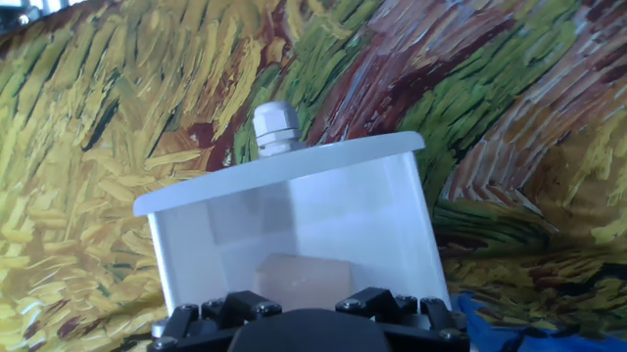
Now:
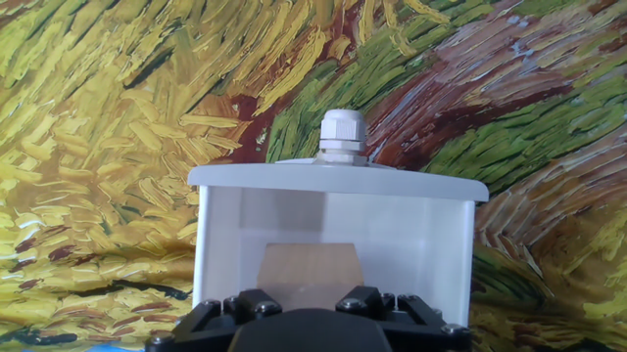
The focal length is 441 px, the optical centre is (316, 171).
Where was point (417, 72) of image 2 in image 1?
[359, 51]
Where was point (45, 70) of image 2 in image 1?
[5, 156]
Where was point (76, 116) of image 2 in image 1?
[46, 191]
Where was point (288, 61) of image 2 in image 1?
[231, 78]
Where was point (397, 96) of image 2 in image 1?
[345, 80]
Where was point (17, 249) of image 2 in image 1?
[25, 336]
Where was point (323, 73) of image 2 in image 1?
[268, 80]
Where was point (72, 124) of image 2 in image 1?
[44, 200]
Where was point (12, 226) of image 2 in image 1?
[14, 314]
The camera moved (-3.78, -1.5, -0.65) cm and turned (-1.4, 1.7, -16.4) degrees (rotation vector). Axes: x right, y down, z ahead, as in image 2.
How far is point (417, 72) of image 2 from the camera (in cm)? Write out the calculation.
In image 1: (359, 51)
Lens distortion: small
Corrected for the turn = (359, 51) rotated by (1.4, -1.7, 16.4) degrees = (380, 55)
Shift in x = 380 − 417 = -37 px
Pixels from centre = 380 − 316 = 64 px
Depth = (focal length × move right − pixels from centre × move ahead) / shift = (441 × (-3.78) − 64 × (-0.65)) / (-37) = (-1666.98 − (-41.6)) / (-37) = -1625.38 / (-37) = 43.9 cm
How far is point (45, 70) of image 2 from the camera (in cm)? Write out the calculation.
In image 1: (5, 156)
Lens distortion: small
Corrected for the turn = (5, 156) rotated by (1.4, -1.7, 16.4) degrees = (3, 54)
Shift in x = 3 − 45 = -42 px
Pixels from centre = 3 − 316 = -313 px
Depth = (focal length × move right − pixels from centre × move ahead) / shift = (441 × (-3.78) − (-313) × (-0.65)) / (-42) = (-1666.98 − 203.45) / (-42) = -1870.43 / (-42) = 44.5 cm
